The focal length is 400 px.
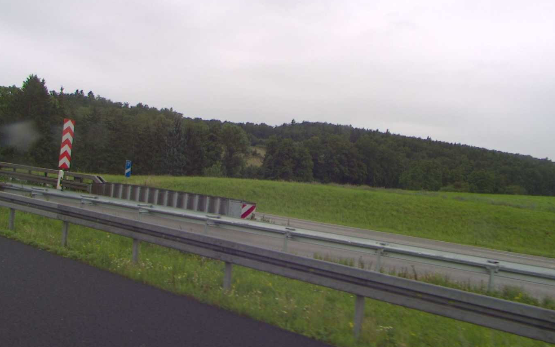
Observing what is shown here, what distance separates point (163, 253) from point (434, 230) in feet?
75.8

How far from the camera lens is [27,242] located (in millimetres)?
7629

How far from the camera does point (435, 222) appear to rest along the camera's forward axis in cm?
2882

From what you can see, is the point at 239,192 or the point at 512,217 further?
the point at 239,192

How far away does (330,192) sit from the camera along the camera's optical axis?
35.2 metres

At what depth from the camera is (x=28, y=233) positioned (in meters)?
8.26

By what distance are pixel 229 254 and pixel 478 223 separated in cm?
2702

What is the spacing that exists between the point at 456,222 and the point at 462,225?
0.80 m

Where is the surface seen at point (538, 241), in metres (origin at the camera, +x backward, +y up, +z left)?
(-25.74, -4.10, -16.31)

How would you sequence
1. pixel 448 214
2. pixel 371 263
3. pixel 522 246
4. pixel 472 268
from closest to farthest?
pixel 472 268
pixel 371 263
pixel 522 246
pixel 448 214

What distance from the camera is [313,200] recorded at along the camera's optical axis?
110ft

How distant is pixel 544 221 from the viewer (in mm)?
28154

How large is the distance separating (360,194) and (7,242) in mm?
29491

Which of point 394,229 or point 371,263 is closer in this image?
point 371,263

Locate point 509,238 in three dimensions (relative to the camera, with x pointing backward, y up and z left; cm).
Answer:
(-2611, -400, -1479)

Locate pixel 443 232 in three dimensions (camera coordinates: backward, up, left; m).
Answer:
(-27.22, -3.82, -11.04)

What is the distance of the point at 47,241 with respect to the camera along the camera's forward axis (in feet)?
26.3

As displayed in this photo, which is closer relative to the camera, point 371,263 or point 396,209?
point 371,263

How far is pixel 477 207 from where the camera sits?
3108 cm

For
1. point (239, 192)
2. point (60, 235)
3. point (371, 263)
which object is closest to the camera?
point (60, 235)

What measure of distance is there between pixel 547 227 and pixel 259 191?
21.3m

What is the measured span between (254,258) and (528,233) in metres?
27.0

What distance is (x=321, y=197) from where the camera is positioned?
1331 inches
